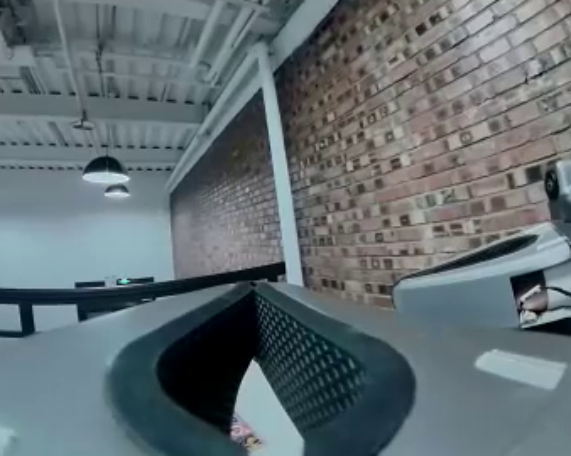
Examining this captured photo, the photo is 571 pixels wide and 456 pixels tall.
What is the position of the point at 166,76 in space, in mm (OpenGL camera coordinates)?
(-1182, 1463, -2059)

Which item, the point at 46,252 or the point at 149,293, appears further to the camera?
the point at 46,252

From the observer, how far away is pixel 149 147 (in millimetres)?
4046

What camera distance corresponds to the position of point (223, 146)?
2644 millimetres

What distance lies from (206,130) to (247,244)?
1.620 meters

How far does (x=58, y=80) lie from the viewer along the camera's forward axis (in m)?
1.789

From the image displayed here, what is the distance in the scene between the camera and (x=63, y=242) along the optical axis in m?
4.038

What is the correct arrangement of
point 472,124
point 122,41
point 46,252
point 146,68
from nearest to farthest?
point 472,124
point 122,41
point 146,68
point 46,252

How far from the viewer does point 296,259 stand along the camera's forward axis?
1497mm

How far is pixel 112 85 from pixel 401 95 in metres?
2.913

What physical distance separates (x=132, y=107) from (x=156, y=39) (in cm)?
112.3

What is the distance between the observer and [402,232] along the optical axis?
1061 millimetres

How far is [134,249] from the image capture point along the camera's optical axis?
15.922ft

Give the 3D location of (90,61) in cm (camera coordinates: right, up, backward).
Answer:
(-181.0, 144.9, -161.6)

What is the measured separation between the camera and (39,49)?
1.118 metres

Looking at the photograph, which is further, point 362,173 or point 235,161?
point 235,161

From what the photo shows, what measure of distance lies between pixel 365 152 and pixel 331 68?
52.7 centimetres

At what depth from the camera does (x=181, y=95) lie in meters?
2.701

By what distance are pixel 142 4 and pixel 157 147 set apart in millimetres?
3465

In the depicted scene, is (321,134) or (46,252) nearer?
(321,134)

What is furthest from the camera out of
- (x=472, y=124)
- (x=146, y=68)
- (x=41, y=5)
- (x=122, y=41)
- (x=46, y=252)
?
(x=46, y=252)

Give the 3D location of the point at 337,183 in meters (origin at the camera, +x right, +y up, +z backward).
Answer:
(0.275, 0.229, -1.339)

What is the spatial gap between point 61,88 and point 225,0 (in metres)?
2.361
